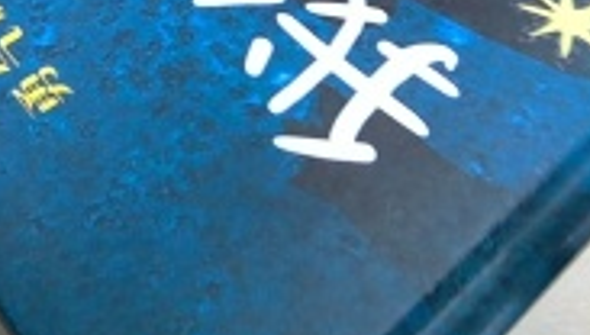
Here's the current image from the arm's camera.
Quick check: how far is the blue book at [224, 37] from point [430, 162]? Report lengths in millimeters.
I get 35 mm.
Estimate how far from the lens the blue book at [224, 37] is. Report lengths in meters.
0.103 m or so.
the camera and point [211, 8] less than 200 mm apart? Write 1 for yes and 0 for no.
1
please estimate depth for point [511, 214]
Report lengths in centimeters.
It's 9.6 cm away.
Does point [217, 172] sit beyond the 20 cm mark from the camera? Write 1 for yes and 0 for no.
0
